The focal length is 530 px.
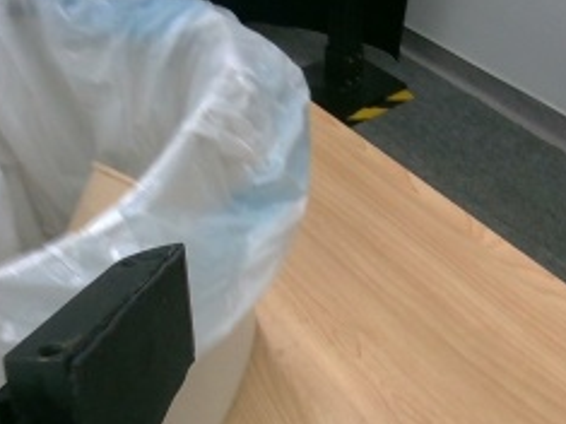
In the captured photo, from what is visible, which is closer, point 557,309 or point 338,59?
point 557,309

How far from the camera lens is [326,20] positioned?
1697mm

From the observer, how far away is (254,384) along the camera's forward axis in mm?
389

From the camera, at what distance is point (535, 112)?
1.530 meters

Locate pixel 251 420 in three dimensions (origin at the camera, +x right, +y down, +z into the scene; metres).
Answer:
(-0.021, 0.148, 0.370)

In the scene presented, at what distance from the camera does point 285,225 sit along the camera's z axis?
26.1 cm

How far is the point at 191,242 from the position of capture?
21.1 centimetres

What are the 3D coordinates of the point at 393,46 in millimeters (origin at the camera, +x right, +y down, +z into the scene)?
(350, -517, 1629)

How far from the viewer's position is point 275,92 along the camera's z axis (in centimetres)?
25.5

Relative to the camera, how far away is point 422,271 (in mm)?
451

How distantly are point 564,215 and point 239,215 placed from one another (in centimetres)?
128.1

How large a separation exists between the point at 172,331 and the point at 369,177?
468 mm

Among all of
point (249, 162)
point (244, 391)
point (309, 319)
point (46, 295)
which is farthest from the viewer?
point (309, 319)

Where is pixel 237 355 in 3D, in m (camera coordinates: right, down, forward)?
(-0.031, 0.100, 0.368)

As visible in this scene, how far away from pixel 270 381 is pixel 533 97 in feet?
4.759

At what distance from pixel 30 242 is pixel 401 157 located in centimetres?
123.9

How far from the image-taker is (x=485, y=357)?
1.274 feet

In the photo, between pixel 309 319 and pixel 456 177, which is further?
pixel 456 177

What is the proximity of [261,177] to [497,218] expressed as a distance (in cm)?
118.7

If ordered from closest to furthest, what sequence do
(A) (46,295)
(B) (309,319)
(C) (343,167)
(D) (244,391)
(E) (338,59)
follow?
(A) (46,295)
(D) (244,391)
(B) (309,319)
(C) (343,167)
(E) (338,59)

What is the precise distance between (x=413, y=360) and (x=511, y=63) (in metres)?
1.412

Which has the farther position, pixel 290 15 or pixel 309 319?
pixel 290 15

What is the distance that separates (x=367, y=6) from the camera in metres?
1.575
